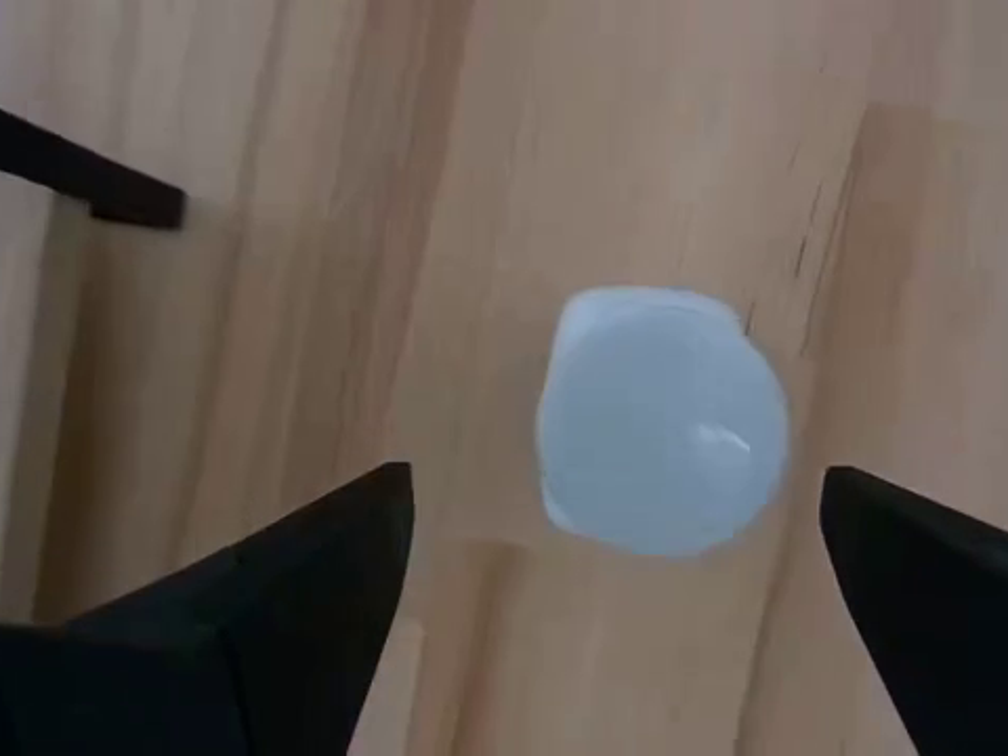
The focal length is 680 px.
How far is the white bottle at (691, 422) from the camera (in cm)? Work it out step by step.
Real size ≈ 4.0 cm
Opposite edges: (538, 422), (788, 422)
Apparent size = 788 − 538 = 250 px
Depth = focal length × real size ÷ apparent size = 680 × 4.0 ÷ 250 = 10.9 cm
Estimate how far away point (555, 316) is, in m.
0.190
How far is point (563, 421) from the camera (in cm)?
10.8
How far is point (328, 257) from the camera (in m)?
0.189
